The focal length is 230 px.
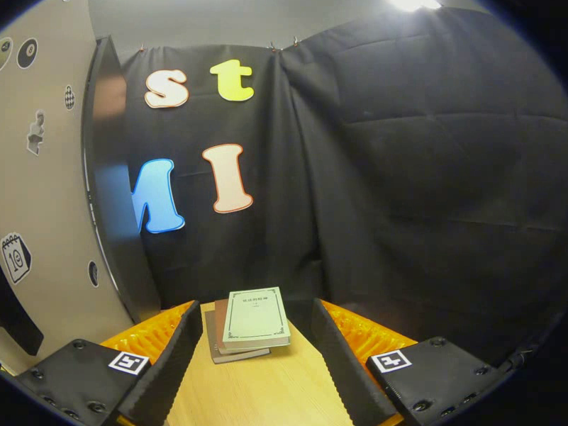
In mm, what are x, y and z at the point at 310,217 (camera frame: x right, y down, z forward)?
(108, 19, 901)

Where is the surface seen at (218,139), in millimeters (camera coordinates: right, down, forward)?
(-242, -319, 793)

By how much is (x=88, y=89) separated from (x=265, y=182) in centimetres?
73.3

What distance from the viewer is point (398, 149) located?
2.127ft

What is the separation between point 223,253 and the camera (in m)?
0.836

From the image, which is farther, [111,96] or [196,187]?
[196,187]

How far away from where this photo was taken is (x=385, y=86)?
0.605 m

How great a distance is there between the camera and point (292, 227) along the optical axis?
0.917 meters

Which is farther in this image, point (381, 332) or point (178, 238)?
point (178, 238)

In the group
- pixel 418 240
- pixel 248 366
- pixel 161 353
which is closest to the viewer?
pixel 161 353

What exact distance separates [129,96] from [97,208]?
2.180 ft

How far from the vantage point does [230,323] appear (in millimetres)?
558

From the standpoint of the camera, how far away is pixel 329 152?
0.804 m

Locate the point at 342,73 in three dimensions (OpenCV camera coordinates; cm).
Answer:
(24.3, -59.3, 68.7)

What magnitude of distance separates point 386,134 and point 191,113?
708 millimetres

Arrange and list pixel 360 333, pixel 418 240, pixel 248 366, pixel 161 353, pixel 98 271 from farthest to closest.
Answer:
pixel 418 240 → pixel 248 366 → pixel 98 271 → pixel 360 333 → pixel 161 353

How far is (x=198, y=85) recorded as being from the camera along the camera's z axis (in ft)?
2.418

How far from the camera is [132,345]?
0.242ft

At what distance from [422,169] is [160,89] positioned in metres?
0.994

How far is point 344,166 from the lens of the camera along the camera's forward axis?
0.796 m

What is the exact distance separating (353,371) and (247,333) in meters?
0.549

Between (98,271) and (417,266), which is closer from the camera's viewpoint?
(98,271)

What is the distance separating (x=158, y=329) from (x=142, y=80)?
0.976 m
